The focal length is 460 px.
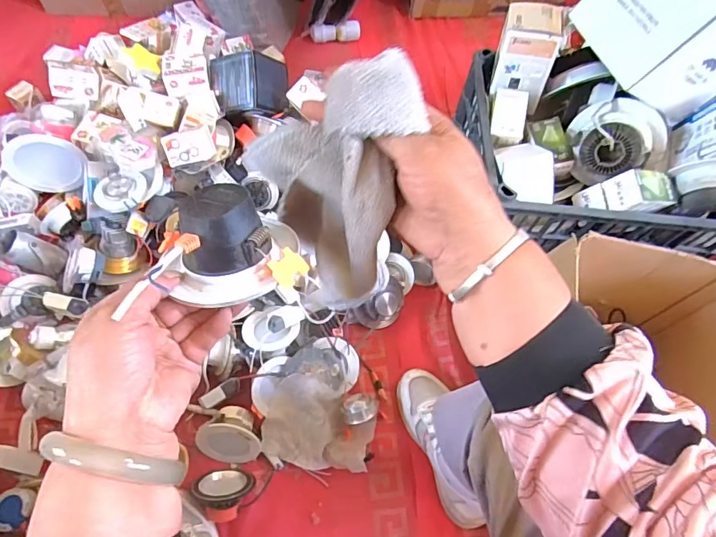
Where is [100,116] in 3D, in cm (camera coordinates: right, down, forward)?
(-50.8, -30.0, 88.7)

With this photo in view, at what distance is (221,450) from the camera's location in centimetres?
71.4

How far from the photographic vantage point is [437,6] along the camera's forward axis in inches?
52.45

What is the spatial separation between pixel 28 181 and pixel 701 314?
3.983 ft

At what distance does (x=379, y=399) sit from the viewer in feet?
2.628

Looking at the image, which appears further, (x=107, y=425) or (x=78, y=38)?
(x=78, y=38)

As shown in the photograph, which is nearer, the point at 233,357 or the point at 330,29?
the point at 233,357

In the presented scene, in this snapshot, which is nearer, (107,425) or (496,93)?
(107,425)

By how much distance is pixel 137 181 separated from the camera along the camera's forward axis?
783 mm

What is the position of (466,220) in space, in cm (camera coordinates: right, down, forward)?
(6.4, -2.9, 28.0)

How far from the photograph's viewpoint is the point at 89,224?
2.662ft

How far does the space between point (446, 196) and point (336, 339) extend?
536 mm

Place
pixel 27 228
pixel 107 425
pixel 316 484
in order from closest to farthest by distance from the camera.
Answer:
pixel 107 425
pixel 316 484
pixel 27 228

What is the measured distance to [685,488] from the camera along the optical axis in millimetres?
249

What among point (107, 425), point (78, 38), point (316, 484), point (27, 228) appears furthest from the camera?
point (78, 38)

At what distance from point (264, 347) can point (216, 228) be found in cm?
47.5

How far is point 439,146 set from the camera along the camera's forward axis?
27.7 centimetres

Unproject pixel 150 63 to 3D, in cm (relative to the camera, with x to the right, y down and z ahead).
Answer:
(-42.5, -41.9, 92.5)

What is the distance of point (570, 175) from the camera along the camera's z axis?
0.790 metres

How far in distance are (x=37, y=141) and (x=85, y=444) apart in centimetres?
79.9

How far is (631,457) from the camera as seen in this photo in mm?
249

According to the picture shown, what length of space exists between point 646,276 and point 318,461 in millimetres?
603

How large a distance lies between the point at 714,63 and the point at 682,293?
34.4cm
